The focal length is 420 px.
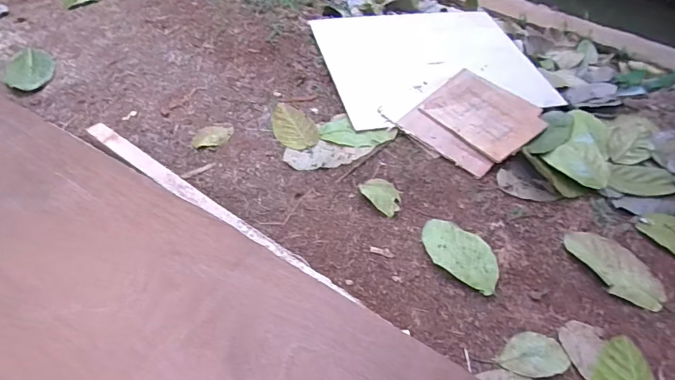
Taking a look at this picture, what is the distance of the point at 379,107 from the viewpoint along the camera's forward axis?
1.074m

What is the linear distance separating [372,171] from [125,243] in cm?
51.7

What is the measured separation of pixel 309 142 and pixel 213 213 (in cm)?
32.3

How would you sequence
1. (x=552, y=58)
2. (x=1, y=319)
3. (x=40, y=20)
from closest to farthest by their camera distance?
1. (x=1, y=319)
2. (x=40, y=20)
3. (x=552, y=58)

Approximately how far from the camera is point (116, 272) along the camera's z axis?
649mm

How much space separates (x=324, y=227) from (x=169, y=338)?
35.8 cm

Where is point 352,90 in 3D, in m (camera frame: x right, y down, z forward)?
(0.041, -0.262, 1.124)

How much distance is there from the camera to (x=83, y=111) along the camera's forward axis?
1.063m

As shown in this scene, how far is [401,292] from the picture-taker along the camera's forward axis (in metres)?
0.752

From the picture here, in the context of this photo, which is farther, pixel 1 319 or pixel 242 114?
pixel 242 114

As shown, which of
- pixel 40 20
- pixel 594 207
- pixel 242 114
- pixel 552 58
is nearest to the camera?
pixel 594 207

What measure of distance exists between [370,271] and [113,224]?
45.4 cm

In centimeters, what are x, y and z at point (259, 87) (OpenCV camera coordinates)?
(-21.1, -27.5, 115.1)

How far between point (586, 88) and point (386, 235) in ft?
2.910

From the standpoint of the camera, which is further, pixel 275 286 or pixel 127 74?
pixel 127 74

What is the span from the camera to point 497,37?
1.308m

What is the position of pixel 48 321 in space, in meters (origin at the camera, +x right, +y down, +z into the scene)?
(-0.412, 0.189, 0.597)

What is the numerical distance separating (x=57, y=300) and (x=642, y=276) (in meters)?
1.006

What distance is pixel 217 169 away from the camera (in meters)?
0.941

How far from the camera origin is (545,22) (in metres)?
2.334

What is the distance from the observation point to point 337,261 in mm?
792

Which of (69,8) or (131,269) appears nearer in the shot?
(131,269)

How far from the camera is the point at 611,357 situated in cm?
66.0
